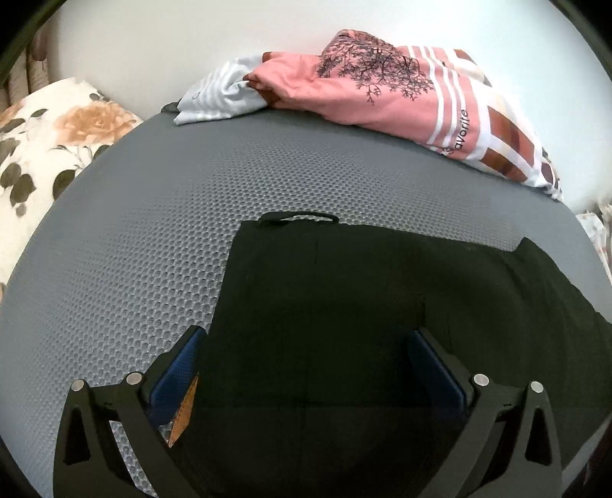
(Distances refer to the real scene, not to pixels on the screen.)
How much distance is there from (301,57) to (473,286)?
0.38 meters

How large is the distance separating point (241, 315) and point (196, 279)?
4.6cm

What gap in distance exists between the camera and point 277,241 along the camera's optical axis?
0.14 metres

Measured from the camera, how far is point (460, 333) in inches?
4.21

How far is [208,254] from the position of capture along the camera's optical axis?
0.15m

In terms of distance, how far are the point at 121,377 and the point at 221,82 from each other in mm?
381

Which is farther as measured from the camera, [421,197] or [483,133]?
[483,133]

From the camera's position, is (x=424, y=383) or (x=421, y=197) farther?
(x=421, y=197)

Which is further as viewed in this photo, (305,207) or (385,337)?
(305,207)

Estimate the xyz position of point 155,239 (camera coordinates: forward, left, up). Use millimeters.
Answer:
(148, 112, 15)

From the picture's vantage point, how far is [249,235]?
0.14 metres

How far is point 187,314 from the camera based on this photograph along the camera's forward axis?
11.9 centimetres

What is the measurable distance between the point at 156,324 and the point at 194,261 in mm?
48

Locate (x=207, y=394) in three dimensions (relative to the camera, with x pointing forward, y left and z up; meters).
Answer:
(0.084, 0.044, -0.059)

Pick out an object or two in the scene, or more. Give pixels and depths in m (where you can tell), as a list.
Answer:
- floral pillow (49, 153)
- grey honeycomb mat (134, 248): 0.140 m
- striped pale garment (218, 95): 0.269 m
- orange tag (183, 413): 0.081 m

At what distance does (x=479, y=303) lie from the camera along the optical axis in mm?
118

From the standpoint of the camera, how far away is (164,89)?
0.36 meters

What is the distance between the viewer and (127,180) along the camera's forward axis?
19.0 centimetres
